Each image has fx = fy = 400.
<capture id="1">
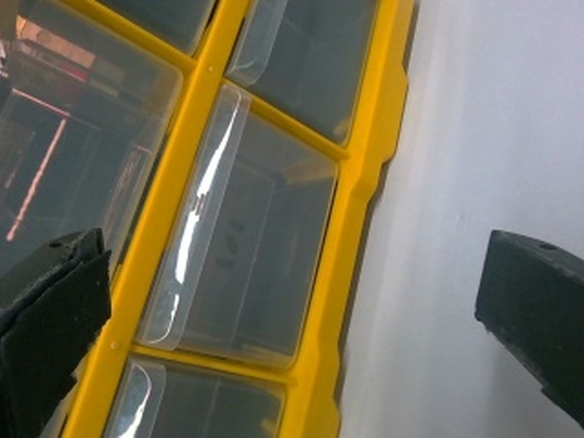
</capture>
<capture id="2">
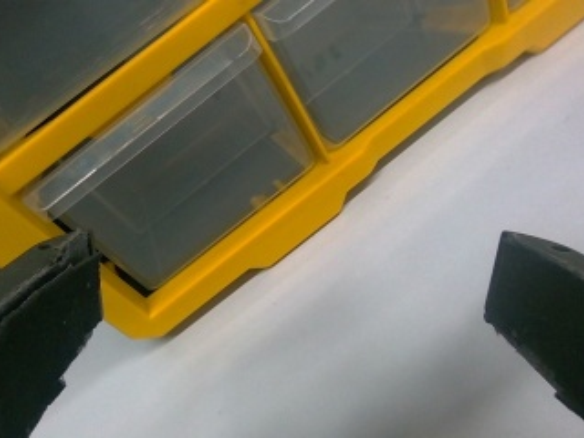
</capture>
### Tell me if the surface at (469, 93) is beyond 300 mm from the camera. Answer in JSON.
{"answer": false}

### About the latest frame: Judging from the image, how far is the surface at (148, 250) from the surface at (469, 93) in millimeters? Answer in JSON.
{"answer_mm": 199}

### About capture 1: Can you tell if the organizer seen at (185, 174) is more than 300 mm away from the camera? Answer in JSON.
{"answer": false}

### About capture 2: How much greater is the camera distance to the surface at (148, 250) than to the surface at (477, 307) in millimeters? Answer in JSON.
{"answer_mm": 42}

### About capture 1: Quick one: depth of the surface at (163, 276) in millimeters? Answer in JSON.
{"answer_mm": 152}

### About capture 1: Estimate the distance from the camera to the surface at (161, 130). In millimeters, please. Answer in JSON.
{"answer_mm": 164}

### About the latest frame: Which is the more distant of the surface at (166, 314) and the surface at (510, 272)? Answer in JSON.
{"answer": "surface at (166, 314)"}

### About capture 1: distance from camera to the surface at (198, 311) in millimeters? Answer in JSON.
{"answer_mm": 168}

